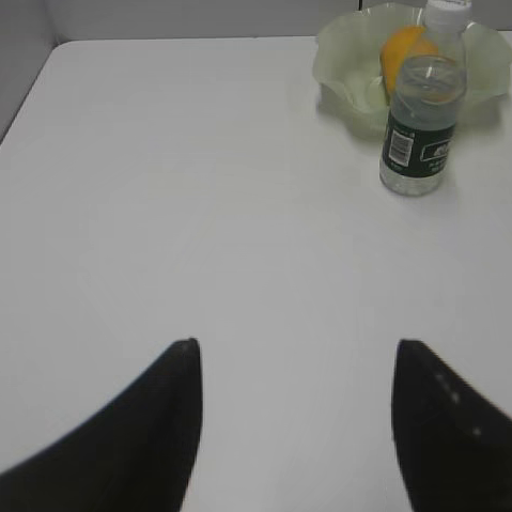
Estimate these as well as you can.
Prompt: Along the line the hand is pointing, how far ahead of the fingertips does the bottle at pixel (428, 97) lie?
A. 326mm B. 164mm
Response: A

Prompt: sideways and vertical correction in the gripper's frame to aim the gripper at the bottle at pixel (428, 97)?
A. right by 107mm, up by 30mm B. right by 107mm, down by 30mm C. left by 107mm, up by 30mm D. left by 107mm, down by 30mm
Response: A

